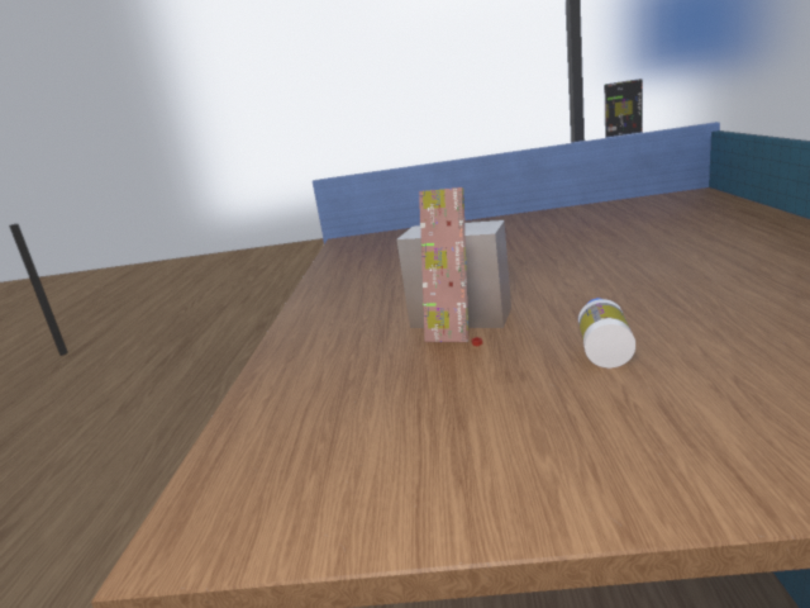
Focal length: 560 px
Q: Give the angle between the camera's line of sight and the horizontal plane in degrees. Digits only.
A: 20
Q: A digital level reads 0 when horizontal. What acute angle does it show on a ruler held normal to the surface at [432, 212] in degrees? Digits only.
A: 18
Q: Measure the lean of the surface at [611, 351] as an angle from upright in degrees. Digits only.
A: 0
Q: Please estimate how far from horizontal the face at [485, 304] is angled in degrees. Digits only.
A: 90
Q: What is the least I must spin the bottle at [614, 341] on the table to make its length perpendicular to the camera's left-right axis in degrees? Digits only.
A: 14
